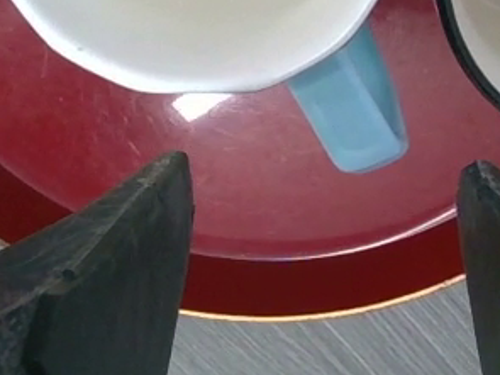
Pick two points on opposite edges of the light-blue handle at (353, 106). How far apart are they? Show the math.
True span ≈ 2.0 cm
Edge pixels: (314, 129), (391, 84)
Span in the image = √((391 − 314)² + (129 − 84)²) = 89 px
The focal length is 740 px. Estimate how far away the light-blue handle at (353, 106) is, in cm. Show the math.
Depth = focal length × true span ÷ span in the image = 740 × 2.0 ÷ 89 = 16.6 cm
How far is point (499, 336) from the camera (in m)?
0.110
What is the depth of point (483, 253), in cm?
12.0
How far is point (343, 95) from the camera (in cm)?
15.7
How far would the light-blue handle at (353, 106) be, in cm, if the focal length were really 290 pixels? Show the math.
Depth = focal length × true span ÷ span in the image = 290 × 2.0 ÷ 89 = 6.5 cm
